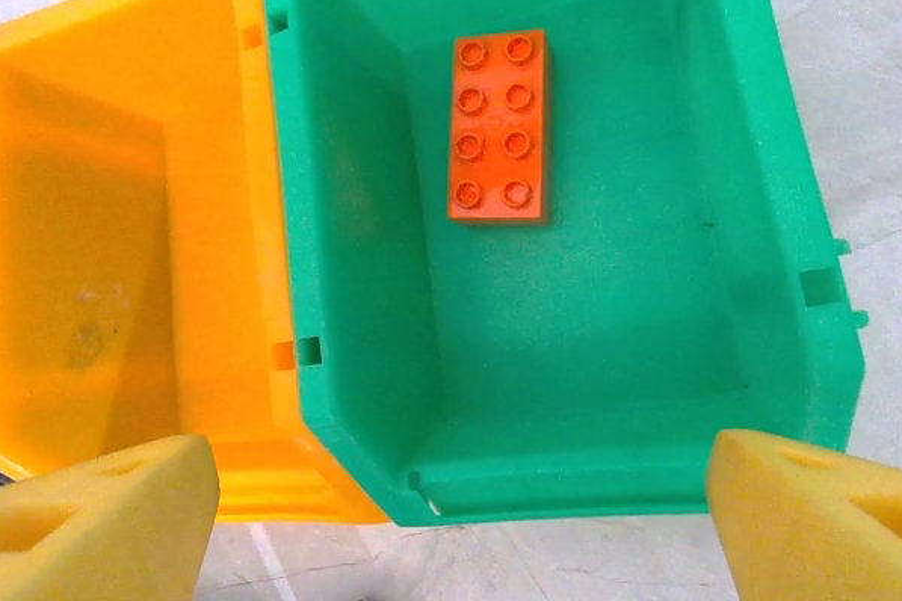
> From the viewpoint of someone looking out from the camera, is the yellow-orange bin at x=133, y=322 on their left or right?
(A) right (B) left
B
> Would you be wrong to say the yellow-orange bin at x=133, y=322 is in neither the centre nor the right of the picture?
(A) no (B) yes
A
